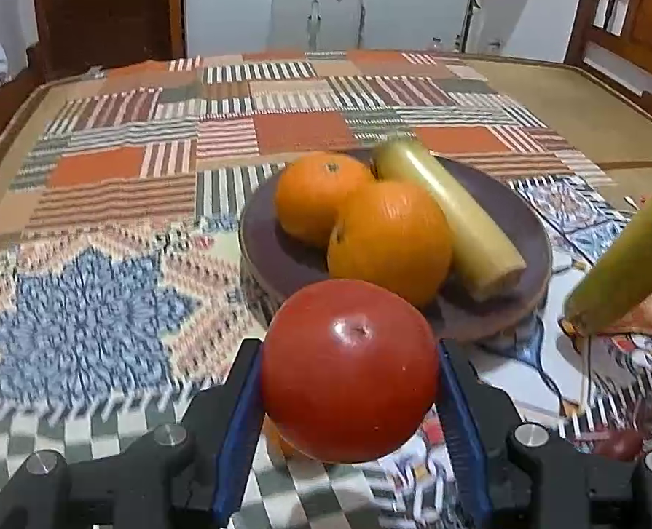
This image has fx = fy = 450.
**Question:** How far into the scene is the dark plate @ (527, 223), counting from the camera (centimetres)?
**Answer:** Approximately 28.4 centimeters.

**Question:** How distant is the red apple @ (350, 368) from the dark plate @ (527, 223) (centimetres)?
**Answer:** approx 23.6 centimeters

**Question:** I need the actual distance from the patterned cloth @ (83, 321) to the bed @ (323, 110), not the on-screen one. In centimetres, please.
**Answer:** About 78.2 centimeters apart.

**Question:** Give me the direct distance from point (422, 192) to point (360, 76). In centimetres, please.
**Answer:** I get 98.9 centimeters.

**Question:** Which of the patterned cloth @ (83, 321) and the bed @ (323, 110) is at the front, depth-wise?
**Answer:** The patterned cloth, by the look of it.

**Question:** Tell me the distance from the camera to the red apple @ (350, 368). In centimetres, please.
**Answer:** Its depth is about 9.5 centimeters.

